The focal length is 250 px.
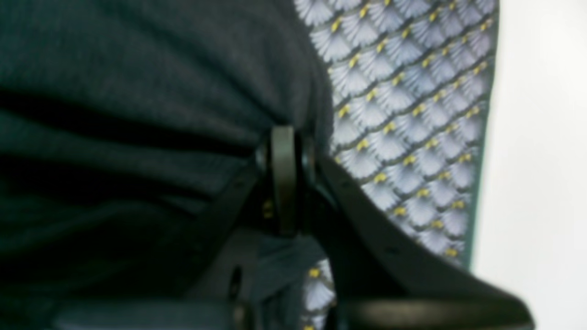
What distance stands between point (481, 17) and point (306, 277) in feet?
0.860

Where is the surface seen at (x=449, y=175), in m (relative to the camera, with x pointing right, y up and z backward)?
(0.128, -0.009, -0.207)

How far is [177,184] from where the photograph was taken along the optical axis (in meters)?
0.128

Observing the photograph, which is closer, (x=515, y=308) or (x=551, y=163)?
(x=515, y=308)

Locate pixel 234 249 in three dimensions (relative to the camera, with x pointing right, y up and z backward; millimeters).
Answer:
(-16, -23, -68)

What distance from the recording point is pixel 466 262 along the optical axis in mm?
214

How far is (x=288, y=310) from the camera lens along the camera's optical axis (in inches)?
6.16

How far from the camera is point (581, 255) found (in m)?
0.260

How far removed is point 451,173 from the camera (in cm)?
20.8

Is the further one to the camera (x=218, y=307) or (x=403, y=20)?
(x=403, y=20)

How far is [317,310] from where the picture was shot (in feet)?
0.585

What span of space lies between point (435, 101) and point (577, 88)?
0.633ft

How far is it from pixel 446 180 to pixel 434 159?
21mm

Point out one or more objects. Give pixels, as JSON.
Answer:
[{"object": "fabric", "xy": [151, 92]}]

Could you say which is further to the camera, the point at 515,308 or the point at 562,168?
the point at 562,168

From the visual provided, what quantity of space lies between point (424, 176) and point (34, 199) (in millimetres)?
243

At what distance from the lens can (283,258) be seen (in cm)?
15.1

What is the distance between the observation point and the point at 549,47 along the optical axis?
24.5 centimetres
